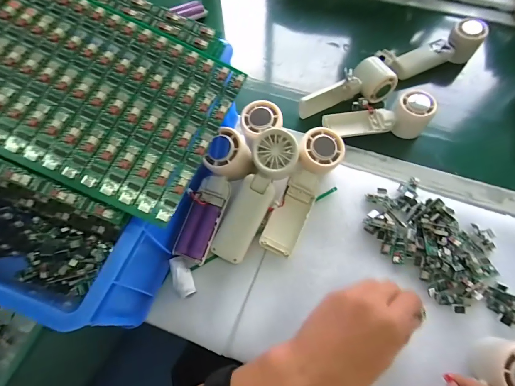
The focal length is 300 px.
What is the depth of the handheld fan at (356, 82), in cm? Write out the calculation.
Edge pixels: (301, 119), (387, 66)
Physical size ≈ 16.8 cm
Size in pixels = √((387 - 301)² + (119 - 66)²) = 101 px
Distance = focal length × physical size / size in pixels = 300 × 16.8 / 101 = 49.9 cm
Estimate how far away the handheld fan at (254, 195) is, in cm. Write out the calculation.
Edge pixels: (284, 129), (229, 262)
Physical size ≈ 17.7 cm
Size in pixels = √((284 - 229)² + (262 - 129)²) = 144 px
Distance = focal length × physical size / size in pixels = 300 × 17.7 / 144 = 36.9 cm
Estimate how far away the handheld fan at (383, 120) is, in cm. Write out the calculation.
Edge pixels: (323, 126), (434, 98)
Physical size ≈ 18.4 cm
Size in pixels = √((434 - 323)² + (126 - 98)²) = 114 px
Distance = focal length × physical size / size in pixels = 300 × 18.4 / 114 = 48.4 cm
